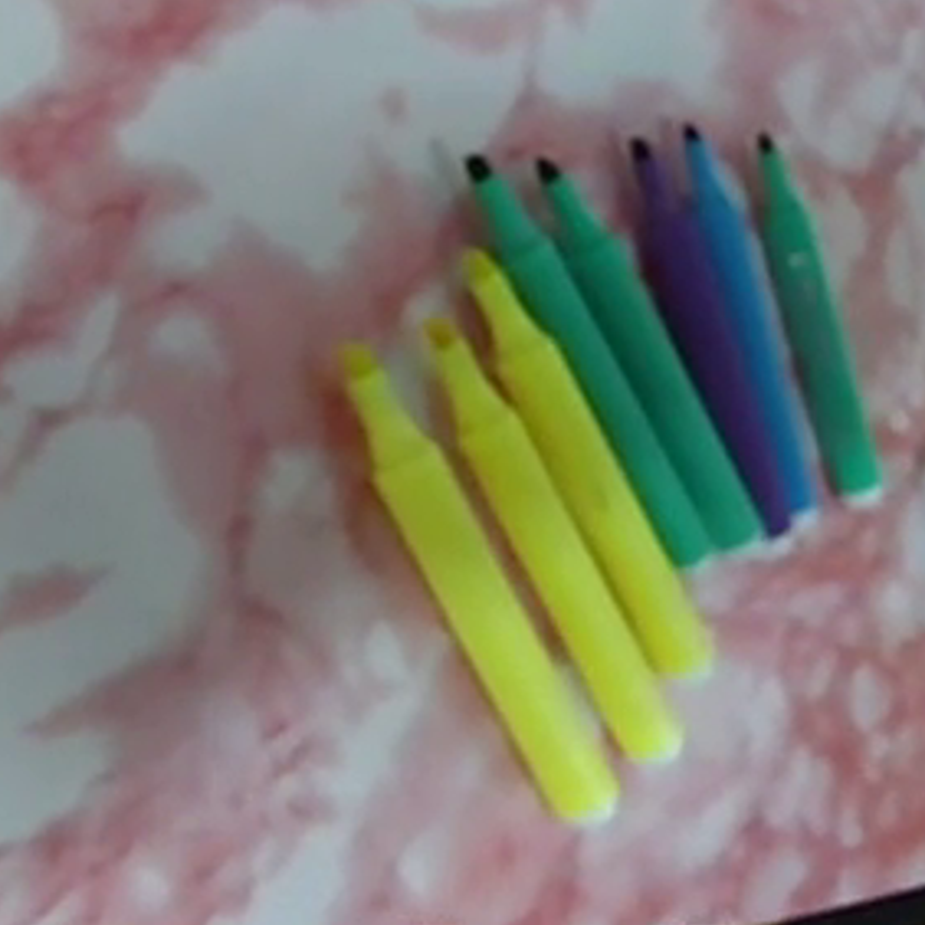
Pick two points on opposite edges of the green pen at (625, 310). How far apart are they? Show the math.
True span ~ 11.6 cm
Edge pixels: (547, 161), (748, 541)
Apparent span = sqrt((748 - 547)**2 + (541 - 161)**2) = 430 px
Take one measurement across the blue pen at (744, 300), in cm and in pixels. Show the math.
True span ~ 11.6 cm
Edge pixels: (696, 130), (804, 512)
Apparent span = sqrt((804 - 696)**2 + (512 - 130)**2) = 397 px
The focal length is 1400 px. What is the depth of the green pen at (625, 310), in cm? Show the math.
Distance from the camera = focal length * true span / apparent span = 1400 * 11.6 / 430 = 37.8 cm
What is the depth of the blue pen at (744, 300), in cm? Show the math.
Distance from the camera = focal length * true span / apparent span = 1400 * 11.6 / 397 = 40.9 cm
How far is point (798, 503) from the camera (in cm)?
40.6
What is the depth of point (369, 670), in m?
0.277
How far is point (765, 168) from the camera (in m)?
0.441
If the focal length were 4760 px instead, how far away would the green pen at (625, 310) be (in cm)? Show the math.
Distance from the camera = focal length * true span / apparent span = 4760 * 11.6 / 430 = 128.4 cm
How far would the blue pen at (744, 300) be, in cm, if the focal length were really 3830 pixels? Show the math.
Distance from the camera = focal length * true span / apparent span = 3830 * 11.6 / 397 = 111.9 cm
